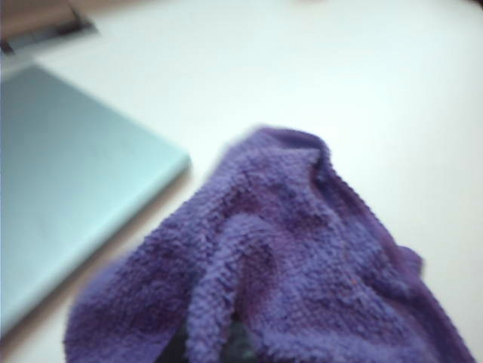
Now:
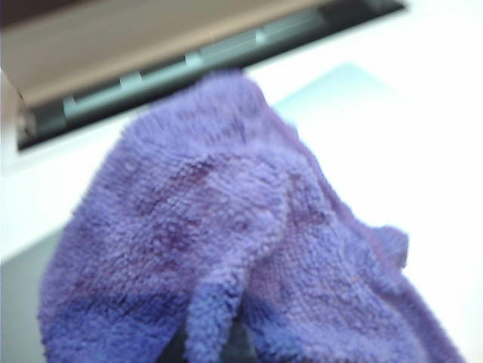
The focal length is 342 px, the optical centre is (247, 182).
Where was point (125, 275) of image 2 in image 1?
moved
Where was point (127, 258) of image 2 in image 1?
moved
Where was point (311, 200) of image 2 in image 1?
moved
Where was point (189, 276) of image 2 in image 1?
moved
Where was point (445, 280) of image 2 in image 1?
[56, 168]
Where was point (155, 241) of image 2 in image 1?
moved
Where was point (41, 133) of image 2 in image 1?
out of view
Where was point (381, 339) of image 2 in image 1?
moved
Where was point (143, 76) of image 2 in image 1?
out of view
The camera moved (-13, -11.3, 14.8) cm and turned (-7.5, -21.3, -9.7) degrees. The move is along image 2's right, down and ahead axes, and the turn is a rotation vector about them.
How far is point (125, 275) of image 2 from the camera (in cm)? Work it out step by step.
In image 1: it moved, so can't triangulate
Depth ≈ 10.6 cm
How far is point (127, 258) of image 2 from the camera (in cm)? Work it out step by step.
In image 1: it moved, so can't triangulate
Depth ≈ 10.7 cm
